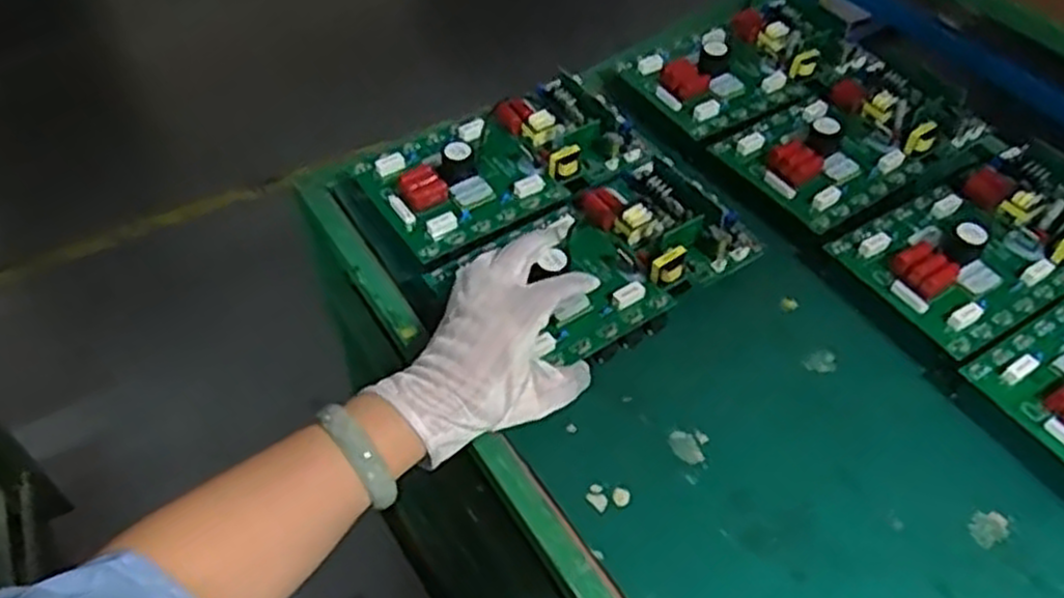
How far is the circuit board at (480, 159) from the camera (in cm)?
64.8
